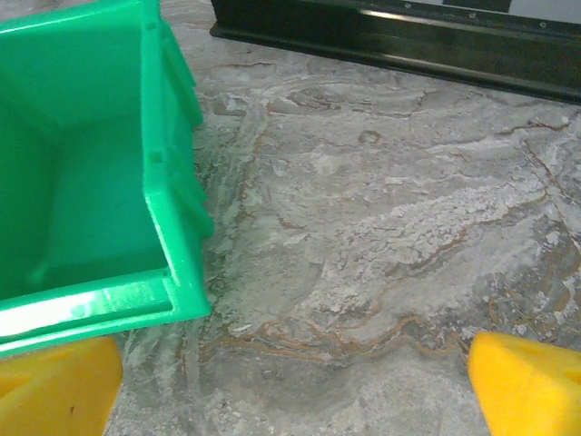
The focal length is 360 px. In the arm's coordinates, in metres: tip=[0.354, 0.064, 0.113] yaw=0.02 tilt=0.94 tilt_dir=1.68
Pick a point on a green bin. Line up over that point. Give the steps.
Green bin: pixel (105, 222)
Spot straight below the gripper: (320, 378)
Error right in the image ≈ -0.132 m
Error up in the image ≈ 0.095 m
Image right, in the arm's axes = (cos(yaw), sin(yaw)) = (cos(0.02), sin(0.02)) = (1.000, 0.020)
Image up, in the arm's axes = (-sin(yaw), cos(yaw)) = (-0.020, 1.000)
Move = error right × image right + error up × image up = -0.132 × (1.000, 0.020) + 0.095 × (-0.020, 1.000) = (-0.134, 0.092) m
Goal = tip + move = (0.354, 0.064) + (-0.134, 0.092) = (0.220, 0.156) m
Length of the move = √((-0.134)² + 0.092²) = 0.163 m
Lined up already (within 0.02 m)? 0.163 ≥ 0.02, so no
